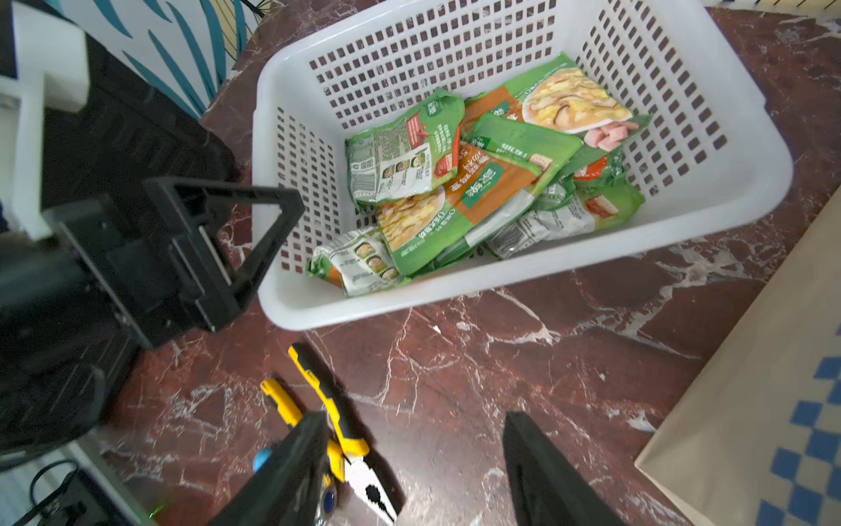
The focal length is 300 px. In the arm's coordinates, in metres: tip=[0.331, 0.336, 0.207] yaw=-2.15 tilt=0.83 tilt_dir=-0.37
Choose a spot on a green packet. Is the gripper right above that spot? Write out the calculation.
Green packet: at (401, 158)
Spot straight below the gripper: (462, 392)
Error right in the image ≈ -0.052 m
Error up in the image ≈ 0.224 m
Image right, in the arm's axes = (cos(yaw), sin(yaw)) = (cos(-2.15), sin(-2.15)) = (-0.547, -0.837)
Image up, in the arm's axes = (-sin(yaw), cos(yaw)) = (0.837, -0.547)
Move = error right × image right + error up × image up = -0.052 × (-0.547, -0.837) + 0.224 × (0.837, -0.547) = (0.216, -0.079) m
Target = tip + move = (0.331, 0.336) + (0.216, -0.079) = (0.547, 0.257) m
Distance to move = √(0.216² + (-0.079)²) = 0.230 m
Lined up (within 0.02 m)? 0.230 ≥ 0.02, so no
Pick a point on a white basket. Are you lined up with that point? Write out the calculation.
White basket: at (711, 167)
Spot straight below the gripper: (462, 392)
Error right in the image ≈ 0.179 m
Error up in the image ≈ 0.137 m
Image right, in the arm's axes = (cos(yaw), sin(yaw)) = (cos(-2.15), sin(-2.15)) = (-0.547, -0.837)
Image up, in the arm's axes = (-sin(yaw), cos(yaw)) = (0.837, -0.547)
Move = error right × image right + error up × image up = 0.179 × (-0.547, -0.837) + 0.137 × (0.837, -0.547) = (0.017, -0.225) m
Target = tip + move = (0.331, 0.336) + (0.017, -0.225) = (0.348, 0.111) m
Distance to move = √(0.017² + (-0.225)²) = 0.226 m
Lined up (within 0.02 m)? 0.226 ≥ 0.02, so no
